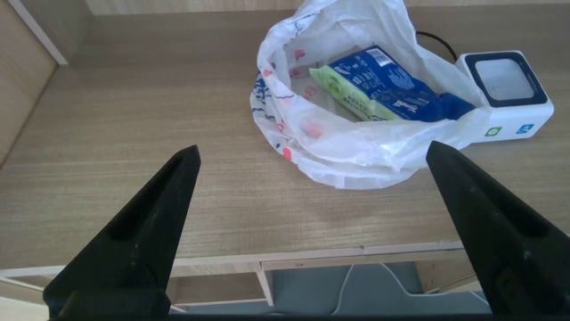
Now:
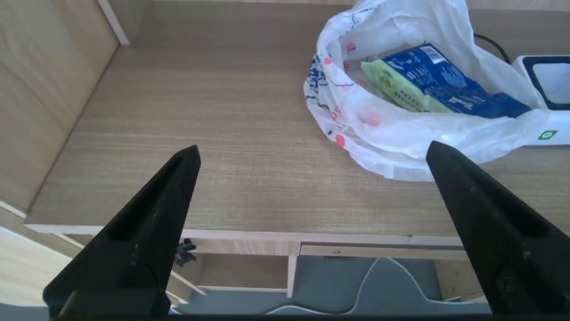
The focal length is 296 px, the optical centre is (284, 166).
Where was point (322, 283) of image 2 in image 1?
[304, 287]
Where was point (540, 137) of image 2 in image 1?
[486, 134]
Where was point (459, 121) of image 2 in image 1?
[396, 130]
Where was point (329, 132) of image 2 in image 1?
[277, 145]
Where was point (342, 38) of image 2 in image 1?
[287, 46]
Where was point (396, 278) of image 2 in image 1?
[377, 276]
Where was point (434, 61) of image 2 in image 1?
[380, 63]
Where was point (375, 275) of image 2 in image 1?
[356, 274]
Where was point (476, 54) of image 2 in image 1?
[420, 55]
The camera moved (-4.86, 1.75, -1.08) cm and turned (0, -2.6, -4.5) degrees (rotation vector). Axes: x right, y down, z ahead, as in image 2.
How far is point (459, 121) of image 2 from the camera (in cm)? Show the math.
In image 1: (396, 130)
Lens distortion: small
Corrected for the turn = (396, 130) rotated by (0, 2.6, 4.5) degrees = (414, 139)
Shift in x = 414 - 459 = -45 px
Pixels from centre = 414 - 284 = 130 px
Depth = (focal length * move right - pixels from centre * move ahead) / shift = (296 * (-4.86) - 130 * (-1.08)) / (-45) = (-1438.56 - (-140.4)) / (-45) = -1298.16 / (-45) = 28.8 cm
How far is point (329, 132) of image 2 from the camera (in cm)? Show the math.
In image 1: (277, 145)
Lens distortion: small
Corrected for the turn = (277, 145) rotated by (0, 2.6, 4.5) degrees = (292, 145)
Shift in x = 292 - 329 = -37 px
Pixels from centre = 292 - 284 = 8 px
Depth = (focal length * move right - pixels from centre * move ahead) / shift = (296 * (-4.86) - 8 * (-1.08)) / (-37) = (-1438.56 - (-8.64)) / (-37) = -1429.92 / (-37) = 38.6 cm
